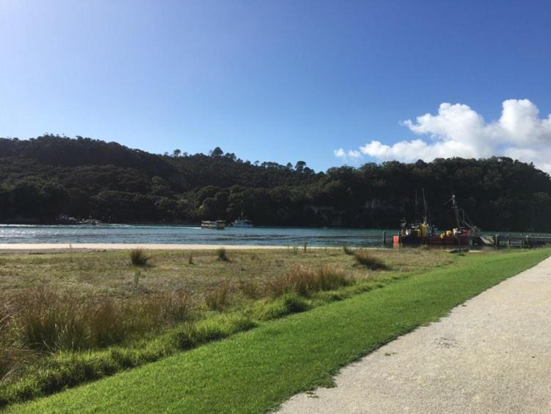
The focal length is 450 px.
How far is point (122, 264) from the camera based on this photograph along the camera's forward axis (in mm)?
22625

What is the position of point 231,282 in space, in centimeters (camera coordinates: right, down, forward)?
(-168, 283, 1705)

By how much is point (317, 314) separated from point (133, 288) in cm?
756

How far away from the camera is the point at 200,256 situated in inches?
1150

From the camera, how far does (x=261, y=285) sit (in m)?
15.9

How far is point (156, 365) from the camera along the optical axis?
632cm

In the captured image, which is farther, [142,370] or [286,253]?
[286,253]

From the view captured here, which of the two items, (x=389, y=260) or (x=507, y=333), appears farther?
(x=389, y=260)

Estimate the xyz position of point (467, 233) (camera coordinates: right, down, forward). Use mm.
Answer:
(26032, 3584, 61250)

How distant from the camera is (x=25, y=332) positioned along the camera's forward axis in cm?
763

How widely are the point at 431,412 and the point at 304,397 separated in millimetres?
1278

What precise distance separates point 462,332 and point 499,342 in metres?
0.70

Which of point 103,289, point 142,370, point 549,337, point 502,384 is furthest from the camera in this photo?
point 103,289

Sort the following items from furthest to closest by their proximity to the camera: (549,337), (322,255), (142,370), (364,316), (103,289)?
(322,255), (103,289), (364,316), (549,337), (142,370)

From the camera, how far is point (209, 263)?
24484 mm

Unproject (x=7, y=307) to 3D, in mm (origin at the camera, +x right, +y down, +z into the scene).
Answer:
(-4971, 1855, 8391)

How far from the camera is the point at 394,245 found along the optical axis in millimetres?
57844

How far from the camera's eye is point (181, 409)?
14.6ft

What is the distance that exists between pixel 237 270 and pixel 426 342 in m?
15.2

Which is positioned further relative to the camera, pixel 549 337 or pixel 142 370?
pixel 549 337

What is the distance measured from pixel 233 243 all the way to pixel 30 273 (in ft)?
126

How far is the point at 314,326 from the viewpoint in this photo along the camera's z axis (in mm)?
8391

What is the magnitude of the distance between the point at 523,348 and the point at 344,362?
2.85m
